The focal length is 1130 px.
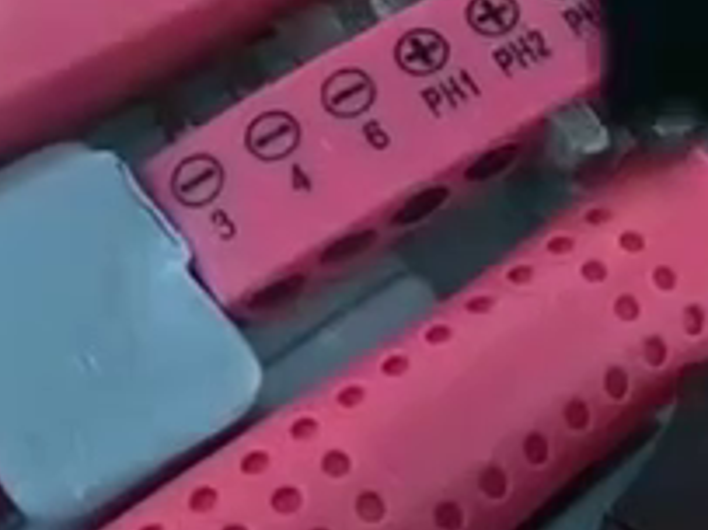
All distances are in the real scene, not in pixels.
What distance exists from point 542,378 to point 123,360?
0.035 metres

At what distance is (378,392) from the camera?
0.100 meters

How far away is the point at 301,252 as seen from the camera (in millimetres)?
105

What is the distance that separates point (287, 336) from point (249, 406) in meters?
0.011

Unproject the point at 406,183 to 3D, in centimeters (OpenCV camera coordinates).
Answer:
(0.5, -0.8, 10.7)

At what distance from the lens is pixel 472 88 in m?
0.110

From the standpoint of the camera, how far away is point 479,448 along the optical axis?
98mm

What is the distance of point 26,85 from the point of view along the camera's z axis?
0.107 m

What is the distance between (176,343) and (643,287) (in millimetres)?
41

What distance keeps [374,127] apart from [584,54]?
0.073 feet

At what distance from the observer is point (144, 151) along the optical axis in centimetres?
11.5

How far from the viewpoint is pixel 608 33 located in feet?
0.204

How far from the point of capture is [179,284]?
0.342ft

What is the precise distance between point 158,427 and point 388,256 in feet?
0.090

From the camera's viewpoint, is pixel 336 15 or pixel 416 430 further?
pixel 336 15

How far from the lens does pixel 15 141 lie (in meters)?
0.109

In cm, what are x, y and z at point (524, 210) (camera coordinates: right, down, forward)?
(1.7, -0.5, 11.5)

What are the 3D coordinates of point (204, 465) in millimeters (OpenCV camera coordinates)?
(-11, 16, 98)
